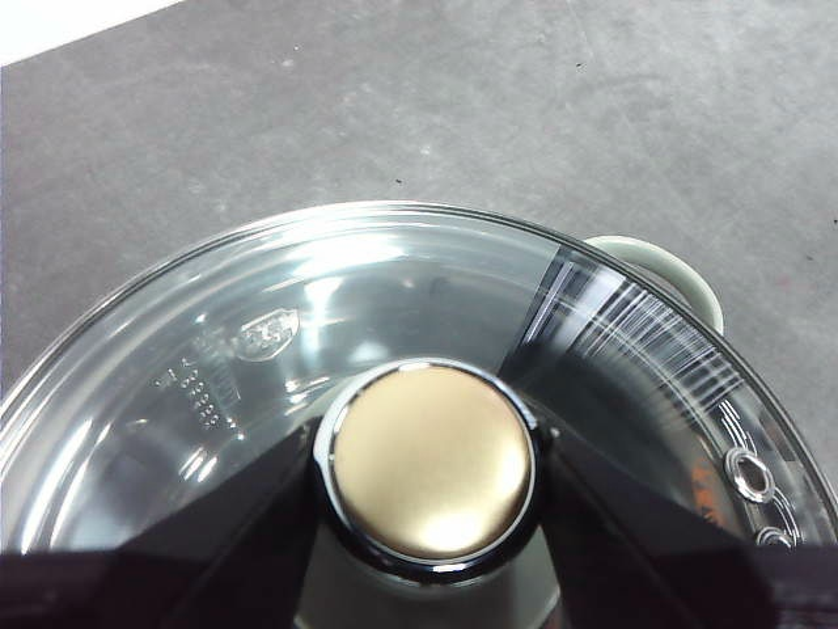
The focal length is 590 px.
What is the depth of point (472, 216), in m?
0.217
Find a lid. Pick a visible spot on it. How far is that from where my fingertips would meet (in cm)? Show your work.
Where the fingertips would meet: pixel (428, 435), depth ≈ 13.3 cm
Lid: pixel (211, 363), depth ≈ 19.5 cm
Ahead = object depth − fingertip depth = 19.5 − 13.3 = 6.2 cm
Right of the fingertips ≈ -7.1 cm
Down from the fingertips ≈ -1.1 cm
Distance = √(ahead² + right² + down²) = √(6.2² + (-7.1)² + (-1.1)²) = 9.5 cm
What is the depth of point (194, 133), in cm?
44.7
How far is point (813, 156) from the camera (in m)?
0.484
